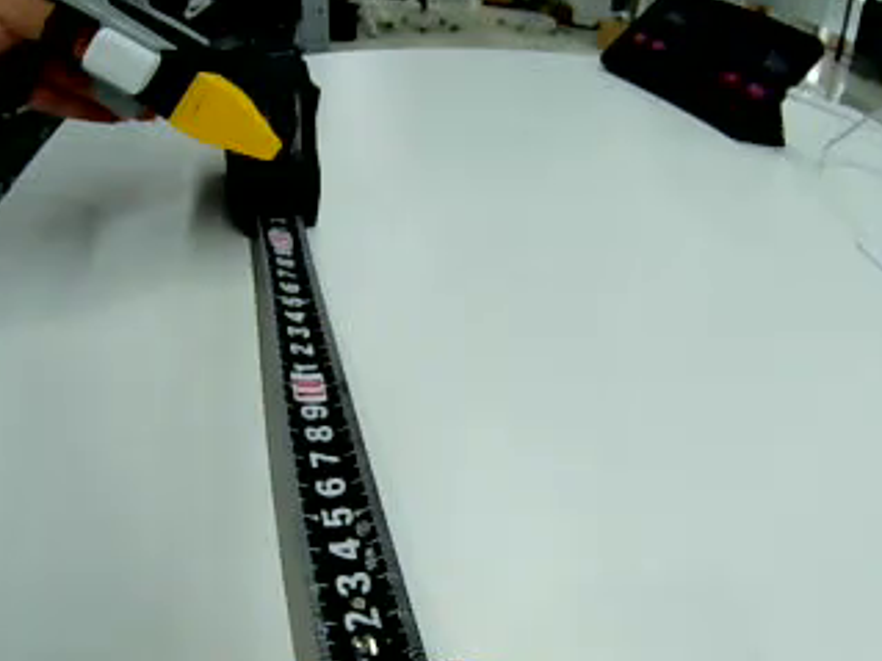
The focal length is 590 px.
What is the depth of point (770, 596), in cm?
13.2
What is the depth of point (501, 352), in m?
0.215
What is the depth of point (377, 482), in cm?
17.3
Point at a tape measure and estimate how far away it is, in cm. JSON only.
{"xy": [335, 543], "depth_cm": 14.4}
